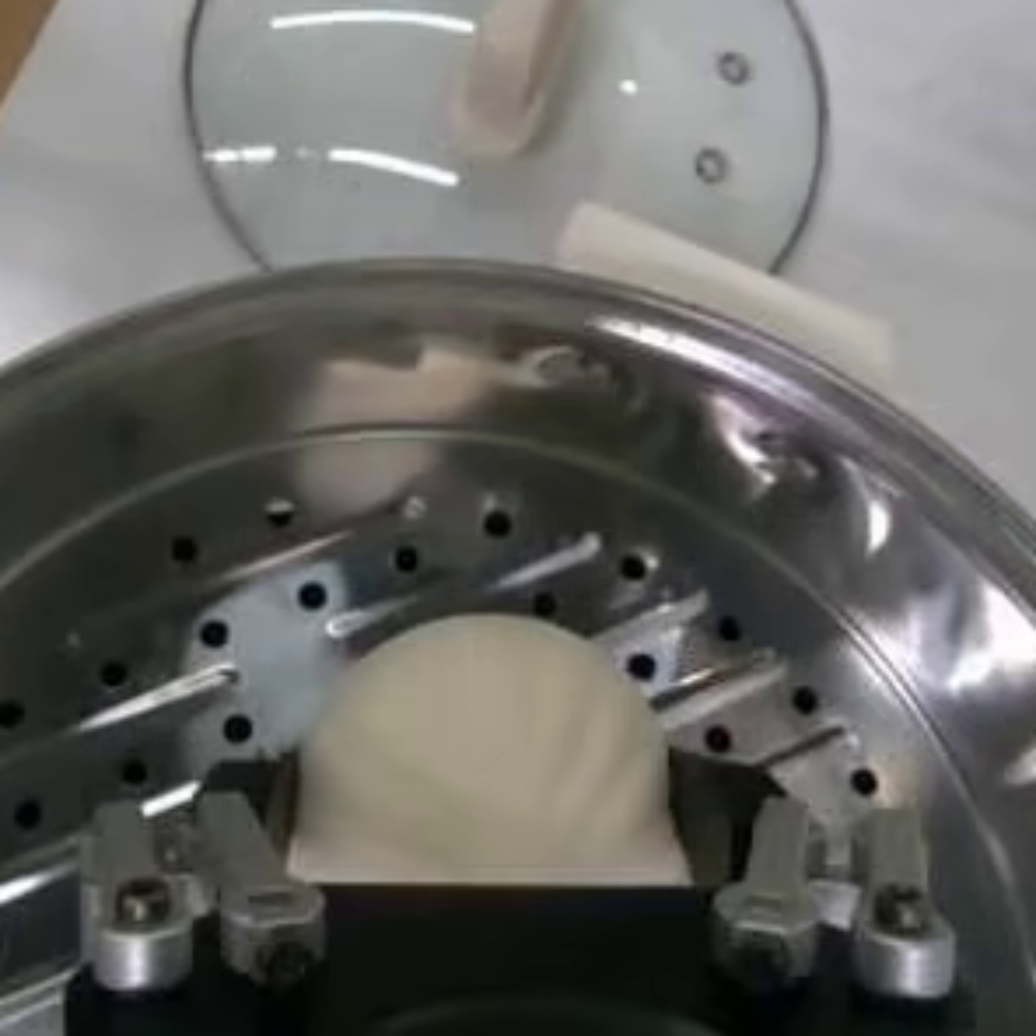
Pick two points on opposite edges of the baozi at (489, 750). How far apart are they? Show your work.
Physical span ≈ 7.5 cm
Endpoints: (302, 750), (666, 750)
Apparent span = 666 - 302 = 364 px
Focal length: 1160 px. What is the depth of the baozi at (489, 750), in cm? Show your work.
Depth = focal length * physical span / apparent span = 1160 * 7.5 / 364 = 23.9 cm
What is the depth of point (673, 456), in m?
0.273
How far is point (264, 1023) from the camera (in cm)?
13.9
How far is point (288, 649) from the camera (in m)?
0.273
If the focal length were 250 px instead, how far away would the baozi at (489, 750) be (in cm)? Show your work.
Depth = focal length * physical span / apparent span = 250 * 7.5 / 364 = 5.2 cm
